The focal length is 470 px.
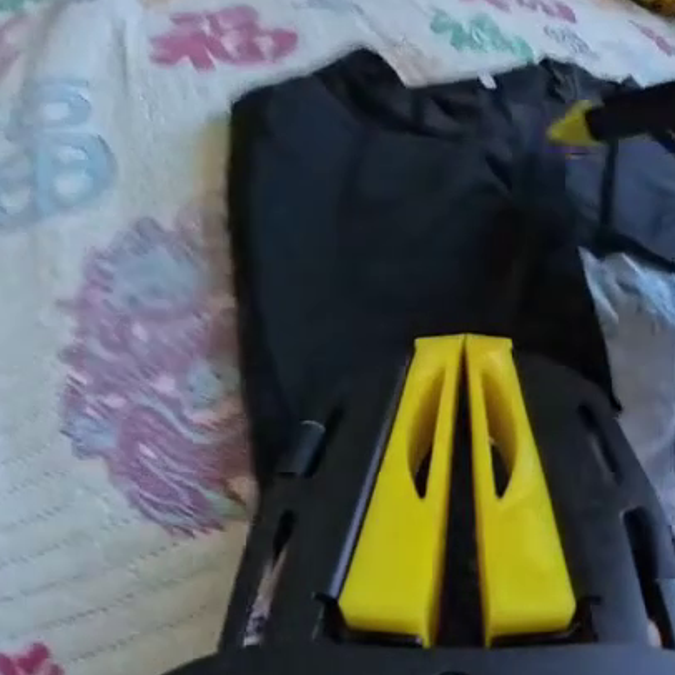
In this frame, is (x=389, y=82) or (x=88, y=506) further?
(x=389, y=82)

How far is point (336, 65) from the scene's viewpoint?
0.876 ft

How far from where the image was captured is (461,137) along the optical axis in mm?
267

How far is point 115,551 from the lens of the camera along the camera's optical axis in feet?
0.51

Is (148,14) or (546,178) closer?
(546,178)

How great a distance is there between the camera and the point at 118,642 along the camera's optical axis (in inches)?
5.49

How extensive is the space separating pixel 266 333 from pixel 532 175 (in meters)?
0.19

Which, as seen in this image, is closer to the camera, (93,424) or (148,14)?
(93,424)

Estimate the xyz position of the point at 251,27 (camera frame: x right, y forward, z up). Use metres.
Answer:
(-0.084, 0.340, 0.250)

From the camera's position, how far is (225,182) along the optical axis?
244 millimetres

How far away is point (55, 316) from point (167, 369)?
0.207 feet

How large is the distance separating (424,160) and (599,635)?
0.827ft

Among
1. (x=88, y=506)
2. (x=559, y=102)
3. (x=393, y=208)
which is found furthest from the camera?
(x=559, y=102)

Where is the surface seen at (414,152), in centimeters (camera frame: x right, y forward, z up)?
(4.1, 25.8, 10.8)

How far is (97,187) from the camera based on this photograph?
23.6 cm

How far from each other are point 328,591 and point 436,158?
0.24m

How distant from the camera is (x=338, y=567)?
6.9cm

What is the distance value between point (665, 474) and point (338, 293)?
0.566ft

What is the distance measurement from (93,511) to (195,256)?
0.12 metres

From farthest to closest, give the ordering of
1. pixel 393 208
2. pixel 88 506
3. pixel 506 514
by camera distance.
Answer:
pixel 393 208, pixel 88 506, pixel 506 514

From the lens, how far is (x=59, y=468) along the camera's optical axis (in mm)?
167

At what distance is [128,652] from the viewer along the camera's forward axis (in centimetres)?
13.8

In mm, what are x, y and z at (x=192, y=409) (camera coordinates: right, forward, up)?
(-58, 182, -28)
